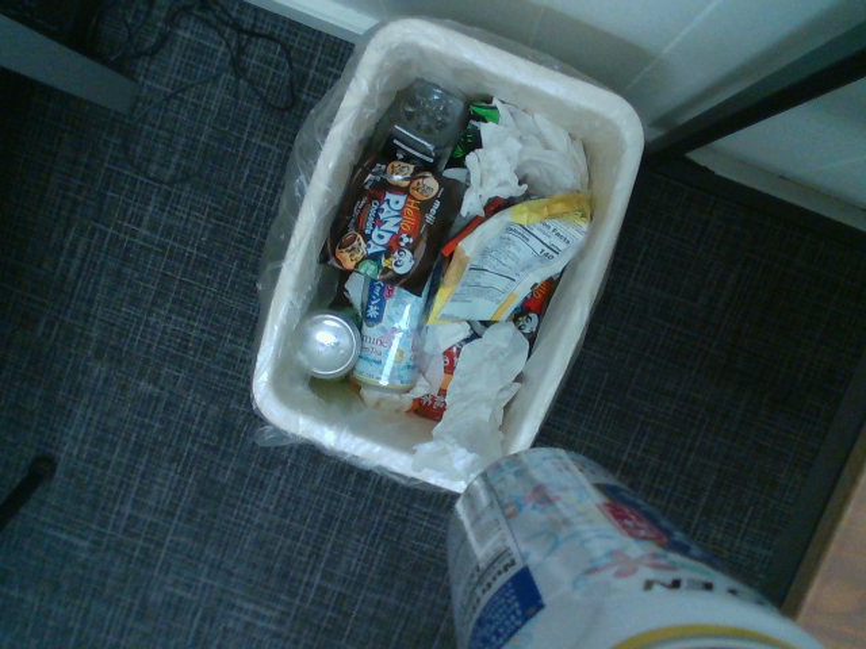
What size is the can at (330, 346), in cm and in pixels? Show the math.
Actual size ≈ 5.6 cm
Opposite edges: (330, 311), (330, 379)
Size in pixels = 379 - 311 = 68 px
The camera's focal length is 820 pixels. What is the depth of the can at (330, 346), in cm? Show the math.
Depth = focal length * actual size / size in pixels = 820 * 5.6 / 68 = 67.5 cm
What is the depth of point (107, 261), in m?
0.930
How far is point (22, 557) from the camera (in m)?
0.973
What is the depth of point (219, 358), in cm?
94.2
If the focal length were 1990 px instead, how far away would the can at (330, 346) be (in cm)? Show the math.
Depth = focal length * actual size / size in pixels = 1990 * 5.6 / 68 = 163.9 cm
